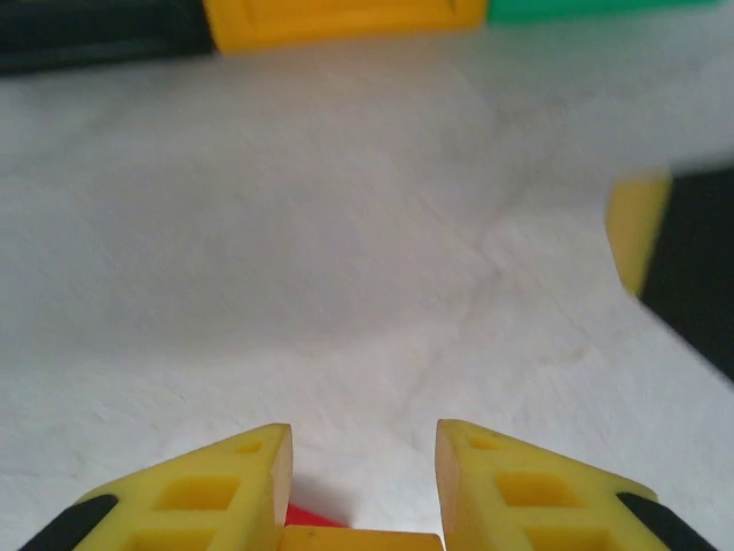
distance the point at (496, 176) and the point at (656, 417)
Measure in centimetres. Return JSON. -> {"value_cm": 13.9}
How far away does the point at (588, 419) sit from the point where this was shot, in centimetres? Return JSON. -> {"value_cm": 21.1}
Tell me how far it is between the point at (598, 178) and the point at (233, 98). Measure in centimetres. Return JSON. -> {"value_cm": 18.8}
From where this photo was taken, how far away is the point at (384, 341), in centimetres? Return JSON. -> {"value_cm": 21.0}
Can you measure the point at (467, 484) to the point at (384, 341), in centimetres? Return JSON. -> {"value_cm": 14.1}
